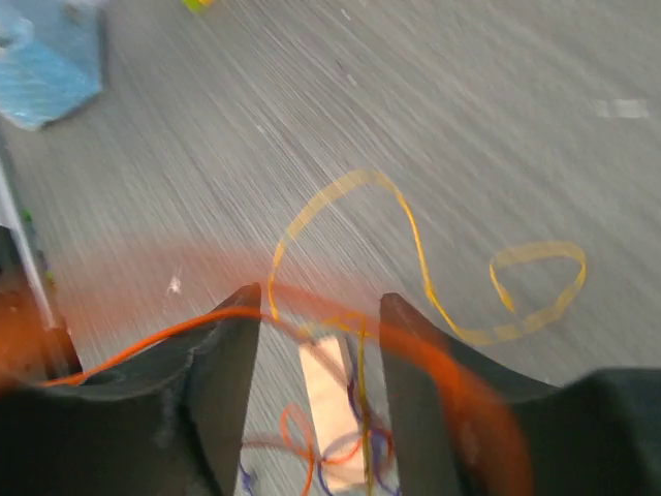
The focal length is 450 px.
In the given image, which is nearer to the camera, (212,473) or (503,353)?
(212,473)

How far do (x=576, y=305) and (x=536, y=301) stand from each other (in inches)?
0.71

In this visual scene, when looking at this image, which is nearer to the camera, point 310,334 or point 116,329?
point 310,334

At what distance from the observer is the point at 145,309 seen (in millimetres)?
323

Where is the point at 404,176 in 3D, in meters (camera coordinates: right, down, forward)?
(0.045, -0.043, 0.271)

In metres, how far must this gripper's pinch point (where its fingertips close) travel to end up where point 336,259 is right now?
0.126

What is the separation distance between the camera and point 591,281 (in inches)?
8.60

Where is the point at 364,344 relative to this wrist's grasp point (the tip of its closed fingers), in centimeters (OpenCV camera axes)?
(2.3, 3.7, 10.4)

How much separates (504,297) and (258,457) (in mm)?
167

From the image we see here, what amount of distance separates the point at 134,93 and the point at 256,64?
12.5cm

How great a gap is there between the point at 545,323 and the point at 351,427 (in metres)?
0.111

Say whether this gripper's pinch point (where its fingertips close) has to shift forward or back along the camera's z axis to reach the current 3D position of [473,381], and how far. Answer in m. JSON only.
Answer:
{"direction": "back", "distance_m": 0.075}

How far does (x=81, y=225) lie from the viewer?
37.4 cm

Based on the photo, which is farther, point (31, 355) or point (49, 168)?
point (49, 168)

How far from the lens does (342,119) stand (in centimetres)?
29.9

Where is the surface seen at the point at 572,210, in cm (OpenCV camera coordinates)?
(12.5, -1.9, 23.0)

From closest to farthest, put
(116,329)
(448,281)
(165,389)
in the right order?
(165,389), (448,281), (116,329)

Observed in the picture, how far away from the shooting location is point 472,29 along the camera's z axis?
0.915 feet

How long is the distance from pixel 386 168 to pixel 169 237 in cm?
16.9

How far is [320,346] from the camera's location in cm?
24.8

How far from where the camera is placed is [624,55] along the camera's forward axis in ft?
0.787

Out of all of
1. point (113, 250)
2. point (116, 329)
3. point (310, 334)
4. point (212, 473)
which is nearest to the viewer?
point (212, 473)

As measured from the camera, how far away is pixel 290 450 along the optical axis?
10.01 inches

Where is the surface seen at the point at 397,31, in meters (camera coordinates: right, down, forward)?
(0.045, -0.146, 0.301)

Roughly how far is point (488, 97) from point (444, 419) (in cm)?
23.9

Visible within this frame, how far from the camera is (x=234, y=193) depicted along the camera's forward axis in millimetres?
318

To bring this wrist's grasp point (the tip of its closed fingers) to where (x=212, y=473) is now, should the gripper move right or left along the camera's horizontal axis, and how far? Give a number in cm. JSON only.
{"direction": "left", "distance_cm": 1.9}
